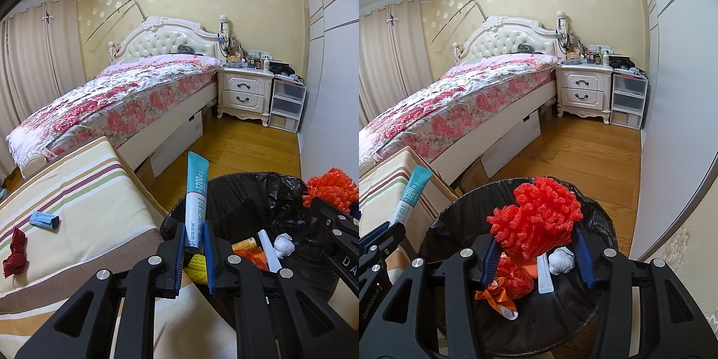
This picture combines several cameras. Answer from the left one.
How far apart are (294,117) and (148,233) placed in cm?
172.5

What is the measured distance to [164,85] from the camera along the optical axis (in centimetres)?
83.9

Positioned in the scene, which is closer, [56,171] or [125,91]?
[56,171]

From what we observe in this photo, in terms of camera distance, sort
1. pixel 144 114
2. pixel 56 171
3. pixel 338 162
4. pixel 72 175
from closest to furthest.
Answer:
pixel 72 175, pixel 56 171, pixel 338 162, pixel 144 114

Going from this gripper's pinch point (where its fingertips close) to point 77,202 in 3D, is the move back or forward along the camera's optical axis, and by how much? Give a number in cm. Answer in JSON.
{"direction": "forward", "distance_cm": 6.0}

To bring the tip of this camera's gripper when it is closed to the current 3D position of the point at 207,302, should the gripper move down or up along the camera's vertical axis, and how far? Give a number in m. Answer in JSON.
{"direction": "down", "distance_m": 0.050}

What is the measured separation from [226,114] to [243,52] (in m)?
0.770

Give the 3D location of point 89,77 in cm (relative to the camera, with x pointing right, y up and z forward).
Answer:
(-169.5, 187.2, 239.2)

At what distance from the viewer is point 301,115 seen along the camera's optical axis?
4.106 feet

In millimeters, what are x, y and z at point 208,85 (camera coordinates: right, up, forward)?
(235, 823, 1307)

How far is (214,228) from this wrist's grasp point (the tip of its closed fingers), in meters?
0.157

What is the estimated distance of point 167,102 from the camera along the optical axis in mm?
910

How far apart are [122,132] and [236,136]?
1031 mm

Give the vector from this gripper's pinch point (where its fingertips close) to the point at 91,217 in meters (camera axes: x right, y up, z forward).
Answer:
(-0.110, -0.002, 0.039)

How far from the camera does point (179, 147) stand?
1.237m

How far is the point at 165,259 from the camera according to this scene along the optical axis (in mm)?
79

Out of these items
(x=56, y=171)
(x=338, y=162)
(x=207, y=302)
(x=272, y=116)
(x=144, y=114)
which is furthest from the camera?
(x=272, y=116)

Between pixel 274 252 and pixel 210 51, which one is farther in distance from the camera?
pixel 210 51

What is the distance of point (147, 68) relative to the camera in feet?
4.275

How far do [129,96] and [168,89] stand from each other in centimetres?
29.1

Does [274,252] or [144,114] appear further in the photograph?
[144,114]

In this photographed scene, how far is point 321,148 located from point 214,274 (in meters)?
0.958

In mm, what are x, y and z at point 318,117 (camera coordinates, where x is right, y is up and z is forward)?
(837, 397, 722)

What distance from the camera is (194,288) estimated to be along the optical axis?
0.355ft

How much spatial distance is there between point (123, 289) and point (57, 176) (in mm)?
270

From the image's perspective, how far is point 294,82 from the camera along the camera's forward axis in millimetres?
1045

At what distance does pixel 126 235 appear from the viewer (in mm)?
149
